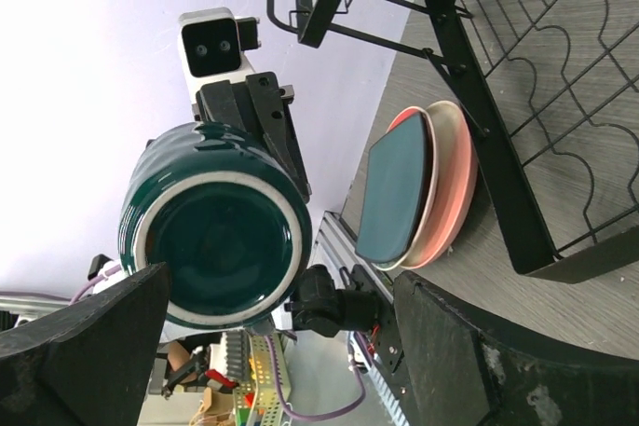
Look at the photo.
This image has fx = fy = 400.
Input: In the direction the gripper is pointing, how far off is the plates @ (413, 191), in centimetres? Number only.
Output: 24.1
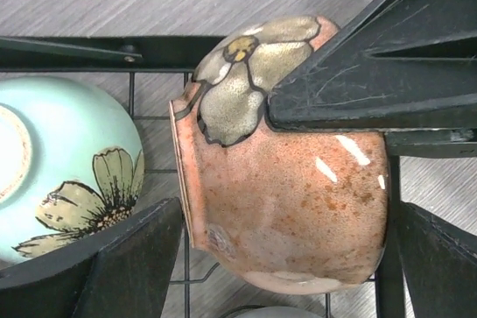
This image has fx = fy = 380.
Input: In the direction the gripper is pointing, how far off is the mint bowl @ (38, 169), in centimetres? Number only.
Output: 3.4
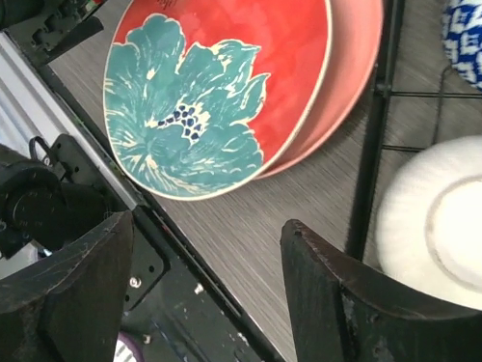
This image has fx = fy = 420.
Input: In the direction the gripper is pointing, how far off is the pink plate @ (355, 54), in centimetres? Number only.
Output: 15.4
